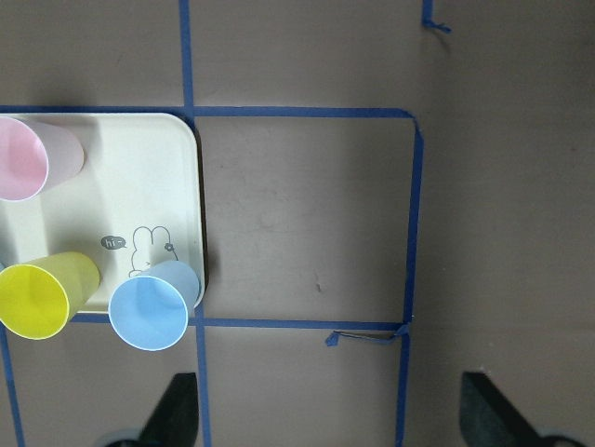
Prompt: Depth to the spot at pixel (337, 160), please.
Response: ~17.8 in.

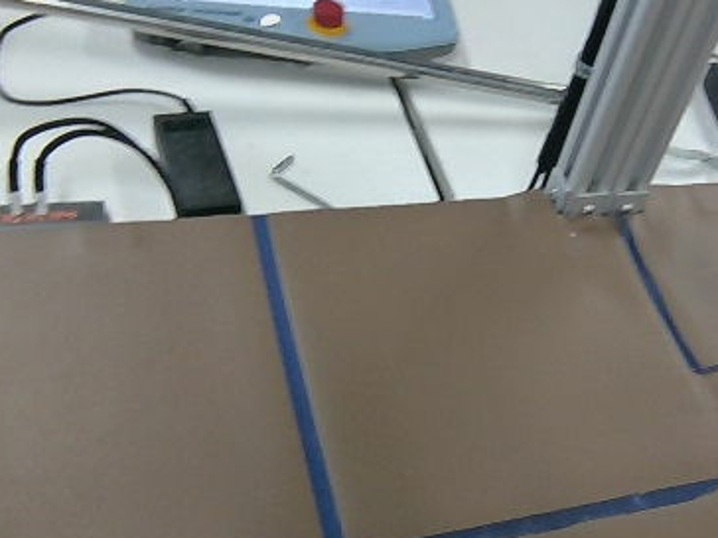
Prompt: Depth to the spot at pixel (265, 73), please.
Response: ~29.5 in.

